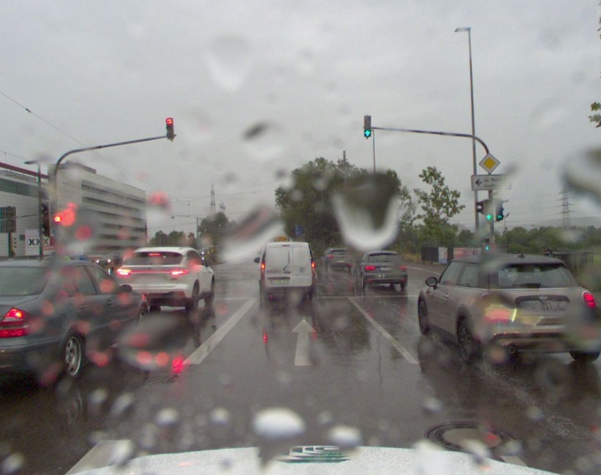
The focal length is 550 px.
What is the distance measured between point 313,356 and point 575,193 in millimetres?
11849

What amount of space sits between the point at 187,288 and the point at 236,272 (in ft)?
10.8

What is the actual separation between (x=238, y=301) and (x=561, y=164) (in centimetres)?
1314

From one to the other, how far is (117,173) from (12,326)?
7341 mm

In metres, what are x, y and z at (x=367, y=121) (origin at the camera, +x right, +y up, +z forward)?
(2.58, 4.45, 21.36)

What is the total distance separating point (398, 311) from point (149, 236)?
10.4 m

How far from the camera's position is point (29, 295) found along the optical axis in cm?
569

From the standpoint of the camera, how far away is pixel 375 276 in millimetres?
19758

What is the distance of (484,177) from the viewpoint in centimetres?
2137

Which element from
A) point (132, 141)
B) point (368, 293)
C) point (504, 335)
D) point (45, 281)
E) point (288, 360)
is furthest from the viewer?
point (132, 141)

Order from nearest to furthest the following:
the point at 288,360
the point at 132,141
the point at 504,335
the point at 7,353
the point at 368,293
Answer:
the point at 7,353 → the point at 504,335 → the point at 288,360 → the point at 368,293 → the point at 132,141

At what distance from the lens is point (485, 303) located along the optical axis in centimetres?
685

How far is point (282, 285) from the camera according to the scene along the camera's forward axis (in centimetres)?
1611

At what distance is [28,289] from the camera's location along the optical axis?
18.6 feet

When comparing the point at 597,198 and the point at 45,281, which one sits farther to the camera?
the point at 597,198

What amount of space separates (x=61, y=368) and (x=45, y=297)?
0.80m

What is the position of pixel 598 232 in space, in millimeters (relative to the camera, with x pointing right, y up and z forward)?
(10873, 168, 20216)

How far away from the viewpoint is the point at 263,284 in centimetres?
1613

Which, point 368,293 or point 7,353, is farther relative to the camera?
point 368,293

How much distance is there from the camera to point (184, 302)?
12855 mm

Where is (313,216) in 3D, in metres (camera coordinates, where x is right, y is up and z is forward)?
(1.73, 2.94, 77.34)

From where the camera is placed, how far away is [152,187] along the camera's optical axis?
12.6m

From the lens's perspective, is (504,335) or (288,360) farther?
(288,360)
